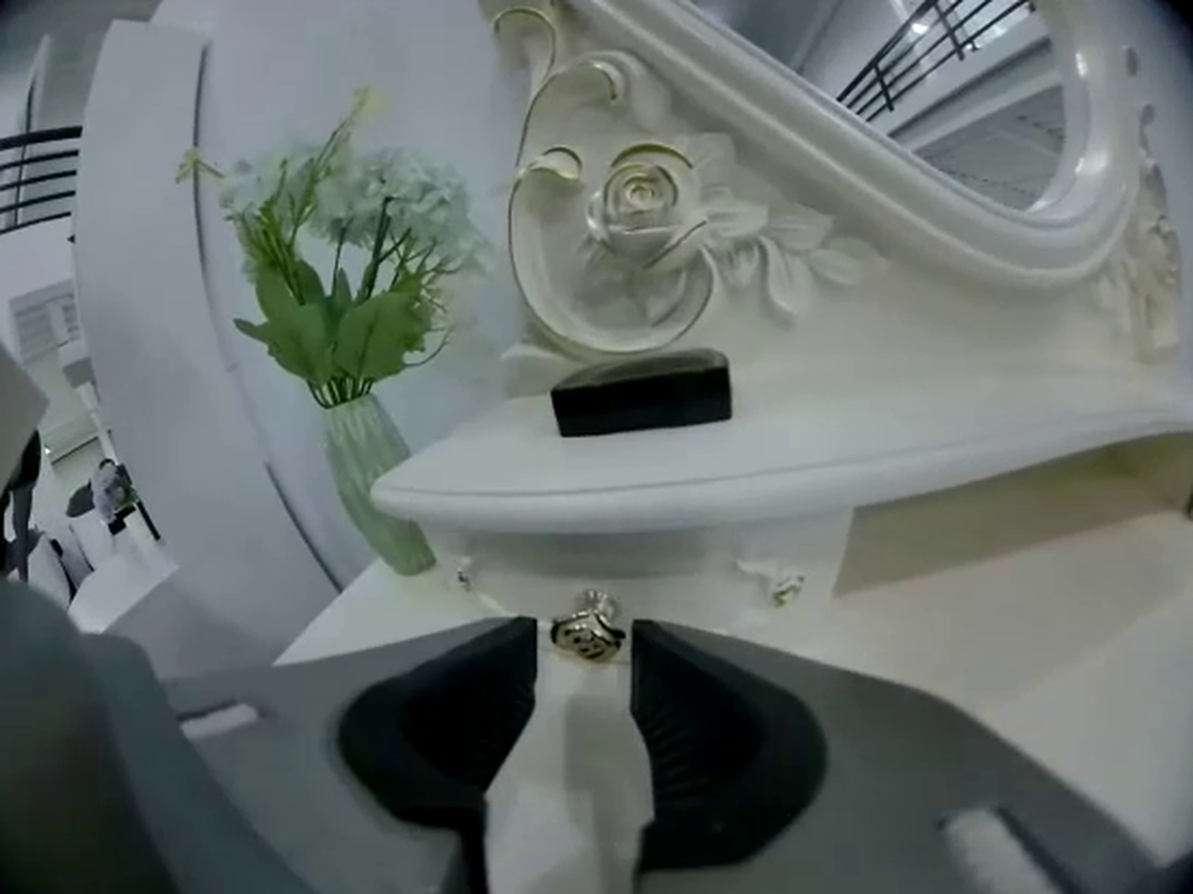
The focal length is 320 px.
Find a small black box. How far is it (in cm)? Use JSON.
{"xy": [639, 395], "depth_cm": 11.7}
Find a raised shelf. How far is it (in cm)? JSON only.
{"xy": [867, 449], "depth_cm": 7.7}
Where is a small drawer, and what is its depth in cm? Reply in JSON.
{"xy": [691, 555], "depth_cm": 9.9}
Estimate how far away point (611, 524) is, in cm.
9.1
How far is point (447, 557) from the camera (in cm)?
12.9
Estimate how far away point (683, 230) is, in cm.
14.7
